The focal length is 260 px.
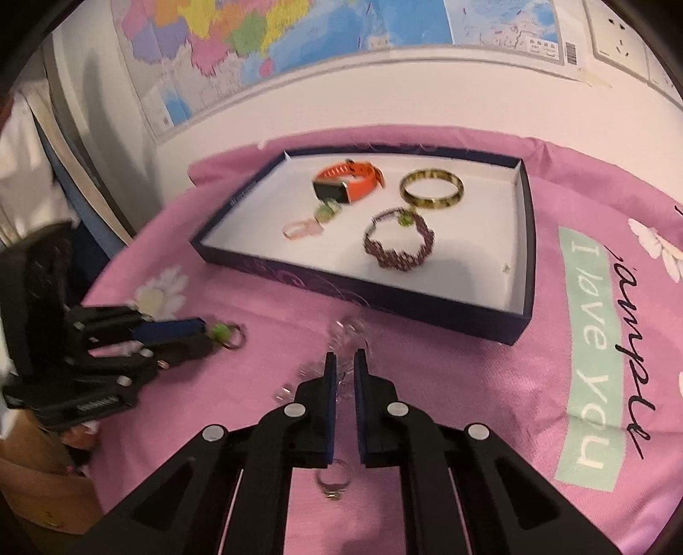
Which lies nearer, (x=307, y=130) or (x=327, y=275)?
(x=327, y=275)

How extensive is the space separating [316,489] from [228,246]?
0.240 meters

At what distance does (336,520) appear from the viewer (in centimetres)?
9.2

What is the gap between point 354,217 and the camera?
0.753 ft

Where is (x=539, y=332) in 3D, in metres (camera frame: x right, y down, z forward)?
(0.120, 0.022, 0.126)

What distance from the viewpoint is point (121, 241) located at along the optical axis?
1.895ft

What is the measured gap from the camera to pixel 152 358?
0.420 feet

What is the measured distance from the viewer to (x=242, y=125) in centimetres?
39.5

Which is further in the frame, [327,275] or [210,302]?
[210,302]

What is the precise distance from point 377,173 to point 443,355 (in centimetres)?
18.8

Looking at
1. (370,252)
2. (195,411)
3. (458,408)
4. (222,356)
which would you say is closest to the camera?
(458,408)

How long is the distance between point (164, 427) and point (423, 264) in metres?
0.226

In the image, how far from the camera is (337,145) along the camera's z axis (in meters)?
0.279

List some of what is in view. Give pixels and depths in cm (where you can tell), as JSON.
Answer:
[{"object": "cardboard box", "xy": [43, 490]}, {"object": "dark box tray", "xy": [384, 299], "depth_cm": 15.1}, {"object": "silver ring", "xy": [333, 482]}, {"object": "clear bead bracelet", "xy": [348, 333]}]

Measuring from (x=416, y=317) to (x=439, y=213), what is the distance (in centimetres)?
10.5

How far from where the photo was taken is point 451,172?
0.766ft

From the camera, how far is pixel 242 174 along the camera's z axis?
1.282ft

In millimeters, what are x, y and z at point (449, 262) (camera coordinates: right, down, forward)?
(76, -24, 174)
